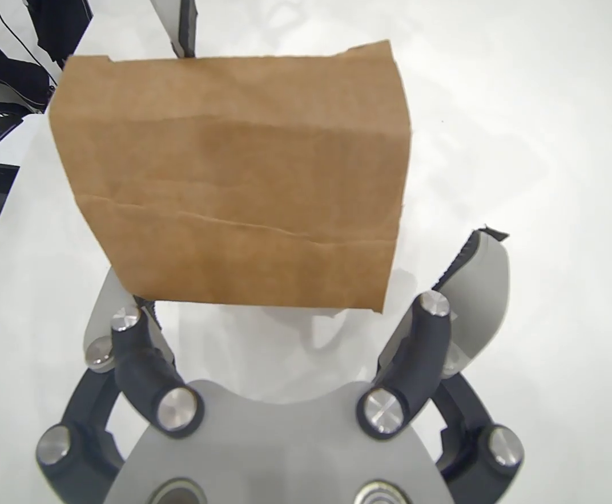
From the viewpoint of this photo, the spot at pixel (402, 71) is 19.5 cm away.
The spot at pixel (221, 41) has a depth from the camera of 20.6 cm.
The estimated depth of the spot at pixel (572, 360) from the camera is 15.9 cm.
